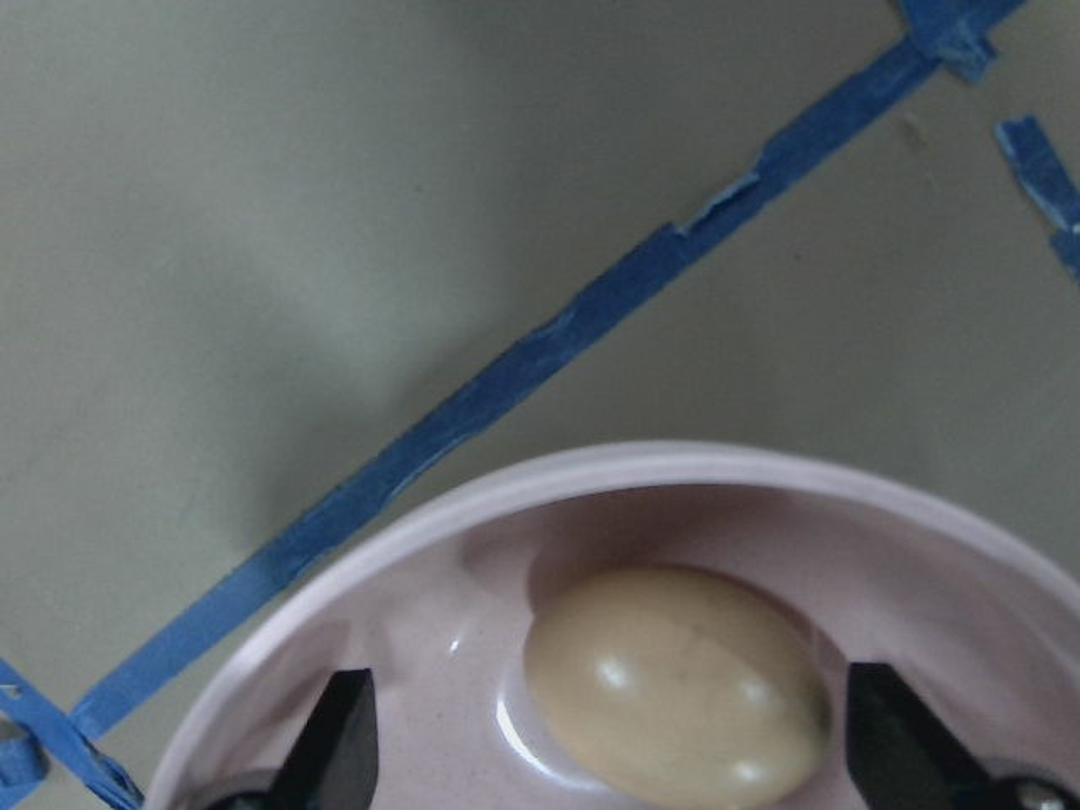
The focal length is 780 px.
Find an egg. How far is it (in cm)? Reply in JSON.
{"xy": [669, 675], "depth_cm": 14.3}
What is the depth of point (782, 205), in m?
0.155
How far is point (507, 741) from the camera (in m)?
0.168
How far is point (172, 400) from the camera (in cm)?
15.8
